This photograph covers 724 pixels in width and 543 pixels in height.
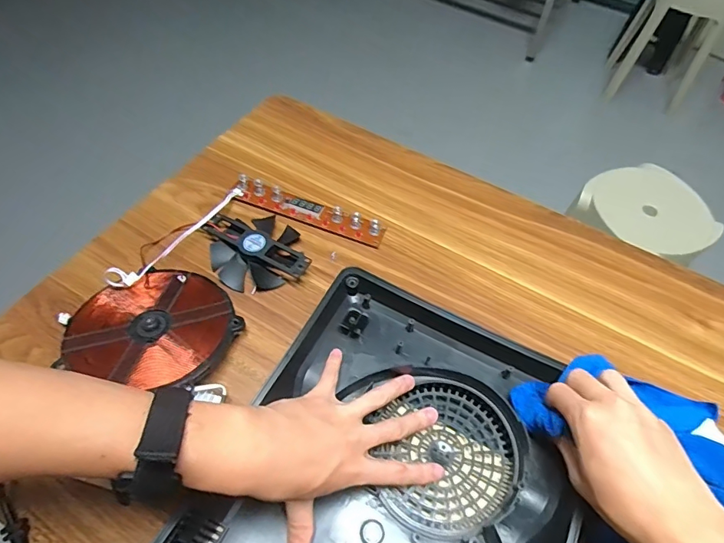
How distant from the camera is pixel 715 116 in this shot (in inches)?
83.84

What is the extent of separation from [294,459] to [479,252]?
1.173 ft

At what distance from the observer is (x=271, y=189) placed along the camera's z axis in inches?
22.55

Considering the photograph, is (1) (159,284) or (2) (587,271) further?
(2) (587,271)

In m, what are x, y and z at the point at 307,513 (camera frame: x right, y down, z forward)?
(-0.043, 0.191, 0.354)

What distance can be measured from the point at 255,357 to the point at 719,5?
6.901ft

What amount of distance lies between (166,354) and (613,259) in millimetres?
518

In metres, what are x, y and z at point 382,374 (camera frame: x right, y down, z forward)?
(0.018, 0.094, 0.412)

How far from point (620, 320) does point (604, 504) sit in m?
0.27

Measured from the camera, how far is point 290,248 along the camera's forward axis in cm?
53.1

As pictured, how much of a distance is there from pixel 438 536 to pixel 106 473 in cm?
25.3

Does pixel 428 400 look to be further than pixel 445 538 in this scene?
Yes

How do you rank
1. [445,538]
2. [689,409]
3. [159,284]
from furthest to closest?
1. [159,284]
2. [689,409]
3. [445,538]

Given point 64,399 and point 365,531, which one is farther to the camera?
point 365,531

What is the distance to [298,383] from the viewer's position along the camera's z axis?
419 millimetres

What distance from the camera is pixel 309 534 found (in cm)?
35.0

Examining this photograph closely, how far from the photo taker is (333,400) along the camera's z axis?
1.199 feet

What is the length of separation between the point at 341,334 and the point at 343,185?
0.798 feet

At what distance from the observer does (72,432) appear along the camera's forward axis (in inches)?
9.65

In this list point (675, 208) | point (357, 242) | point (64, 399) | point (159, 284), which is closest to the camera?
point (64, 399)

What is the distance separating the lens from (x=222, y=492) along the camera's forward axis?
282 mm

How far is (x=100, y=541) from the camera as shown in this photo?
375 mm

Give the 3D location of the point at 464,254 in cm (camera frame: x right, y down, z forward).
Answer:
(12.7, -2.1, 56.4)
